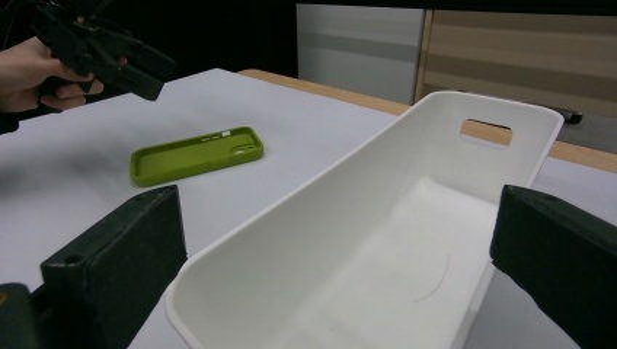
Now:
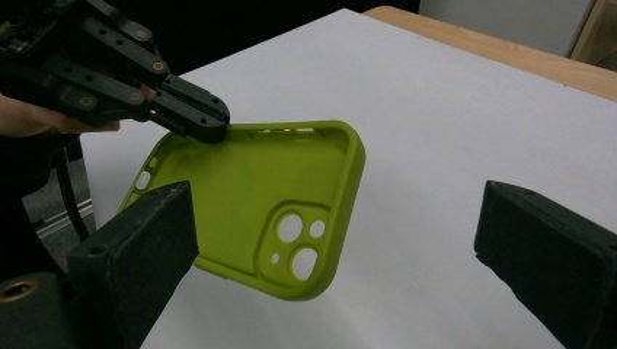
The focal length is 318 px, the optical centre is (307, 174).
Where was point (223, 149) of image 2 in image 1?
moved
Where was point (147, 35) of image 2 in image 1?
moved
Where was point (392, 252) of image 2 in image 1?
[223, 205]
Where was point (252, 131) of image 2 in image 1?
moved
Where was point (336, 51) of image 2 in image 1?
[204, 94]
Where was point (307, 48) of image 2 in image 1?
[180, 93]
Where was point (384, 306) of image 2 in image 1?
[210, 235]
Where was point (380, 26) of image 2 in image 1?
[243, 79]
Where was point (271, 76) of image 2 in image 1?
[144, 111]
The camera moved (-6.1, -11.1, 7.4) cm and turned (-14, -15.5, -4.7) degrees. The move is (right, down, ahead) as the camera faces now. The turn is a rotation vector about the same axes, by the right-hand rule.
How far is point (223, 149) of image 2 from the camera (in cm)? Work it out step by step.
Match in image 1: it moved, so can't triangulate
Depth ≈ 18.2 cm
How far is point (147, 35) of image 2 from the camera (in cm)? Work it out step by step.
Match in image 1: it moved, so can't triangulate
Depth ≈ 17.7 cm
